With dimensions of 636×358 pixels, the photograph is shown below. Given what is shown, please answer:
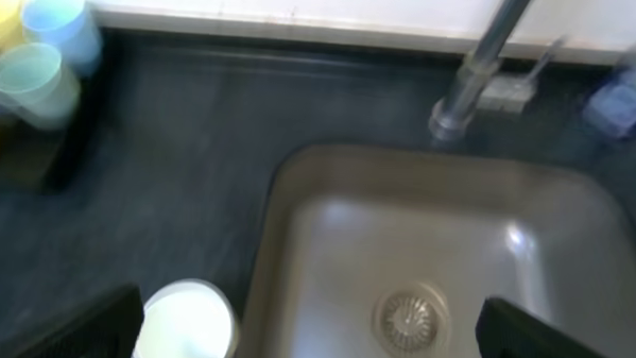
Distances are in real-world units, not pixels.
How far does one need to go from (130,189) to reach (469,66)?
411 mm

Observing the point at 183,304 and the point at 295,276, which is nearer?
the point at 183,304

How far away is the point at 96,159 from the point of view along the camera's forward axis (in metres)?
0.42

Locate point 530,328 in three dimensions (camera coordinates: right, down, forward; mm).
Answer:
(48, 34, 78)

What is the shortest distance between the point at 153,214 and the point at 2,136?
0.23m

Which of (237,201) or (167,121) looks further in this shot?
(167,121)

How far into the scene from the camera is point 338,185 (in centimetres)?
45.0

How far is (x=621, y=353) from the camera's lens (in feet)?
1.15

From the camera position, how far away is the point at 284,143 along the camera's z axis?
437mm

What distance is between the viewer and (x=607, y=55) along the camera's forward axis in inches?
18.24

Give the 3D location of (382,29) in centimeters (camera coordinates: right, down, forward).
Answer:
(8.5, -19.7, 46.3)

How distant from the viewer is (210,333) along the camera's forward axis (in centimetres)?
24.3

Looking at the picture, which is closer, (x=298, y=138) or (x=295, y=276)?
(x=295, y=276)

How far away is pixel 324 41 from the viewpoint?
18.90 inches

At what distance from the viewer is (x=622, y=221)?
1.317 ft

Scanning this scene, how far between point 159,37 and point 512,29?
44.3 centimetres

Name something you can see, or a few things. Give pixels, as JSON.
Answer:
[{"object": "white plastic cup", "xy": [184, 330]}]

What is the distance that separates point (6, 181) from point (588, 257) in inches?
27.32
